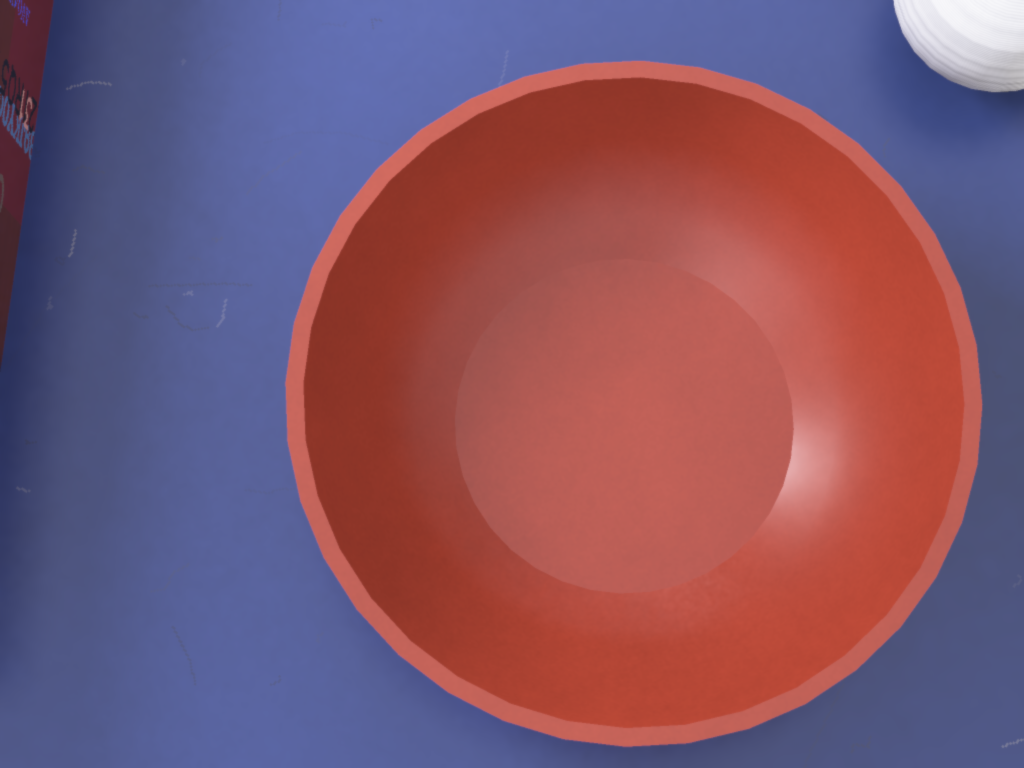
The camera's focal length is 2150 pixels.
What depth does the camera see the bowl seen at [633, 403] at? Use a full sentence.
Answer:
The distance from the camera to the bowl seen at [633, 403] is 39.5 cm.
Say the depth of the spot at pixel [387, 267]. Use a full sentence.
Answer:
The range from the camera to the spot at pixel [387, 267] is 38.2 cm.
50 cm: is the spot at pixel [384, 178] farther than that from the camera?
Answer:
no
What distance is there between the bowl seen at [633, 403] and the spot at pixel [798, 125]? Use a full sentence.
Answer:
A straight line from the bowl seen at [633, 403] to the spot at pixel [798, 125] would be 6.0 cm long.
